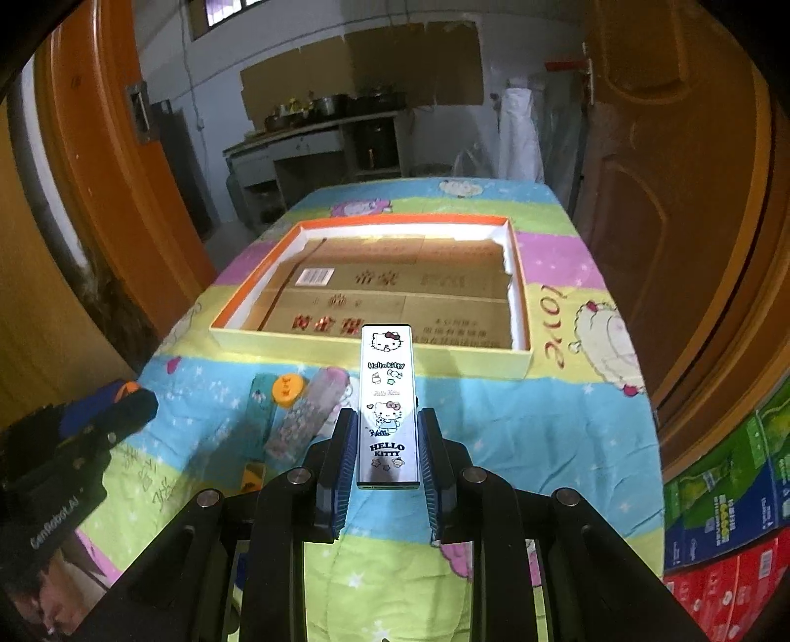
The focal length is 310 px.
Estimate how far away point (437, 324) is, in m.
0.275
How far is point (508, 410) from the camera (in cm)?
20.6
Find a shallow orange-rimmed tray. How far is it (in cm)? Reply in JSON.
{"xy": [444, 360], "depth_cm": 22.3}
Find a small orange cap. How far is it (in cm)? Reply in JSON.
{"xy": [287, 388], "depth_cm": 23.9}
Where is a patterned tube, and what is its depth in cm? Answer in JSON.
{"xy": [309, 415], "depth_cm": 21.1}
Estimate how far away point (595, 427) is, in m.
0.181
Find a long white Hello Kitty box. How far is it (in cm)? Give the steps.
Position in the image: (388, 405)
Opposite edges: (359, 406), (416, 406)
Span in the image = 416 - 359 = 57 px
Real span ≈ 2.5 cm
Depth = focal length * real span / span in the image = 310 * 2.5 / 57 = 13.6 cm
